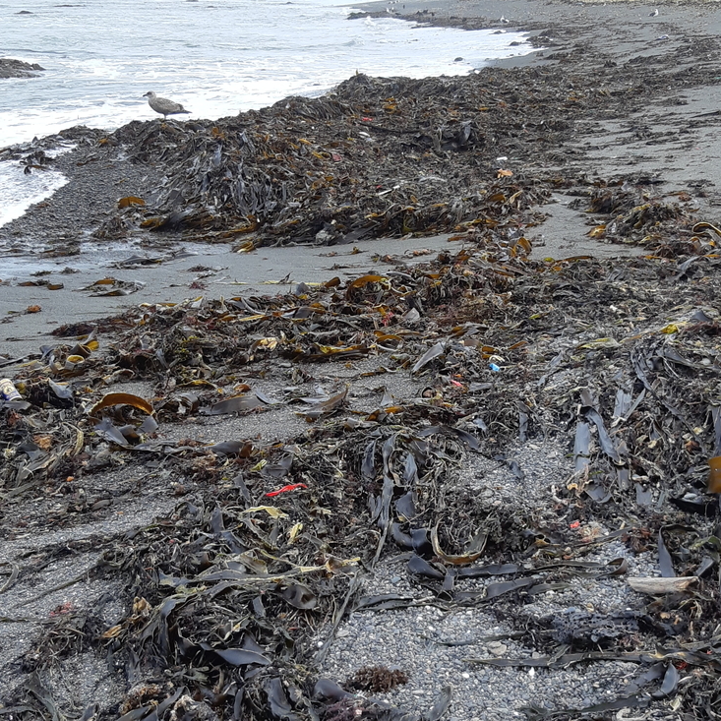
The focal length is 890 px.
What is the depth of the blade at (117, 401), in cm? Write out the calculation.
Endpoints: (91, 409), (153, 408)
Physical size ≈ 23.1 cm
Size in the image = sqrt((153 - 91)^2 + (409 - 408)^2) = 62 px
Depth = focal length * physical size / size in the image = 890 * 23.1 / 62 = 331.6 cm
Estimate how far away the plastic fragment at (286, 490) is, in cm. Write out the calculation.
Endpoints: (264, 496), (306, 485)
Physical size ≈ 13.5 cm
Size in the image = sqrt((306 - 264)^2 + (496 - 485)^2) = 43 px
Depth = focal length * physical size / size in the image = 890 * 13.5 / 43 = 279.4 cm
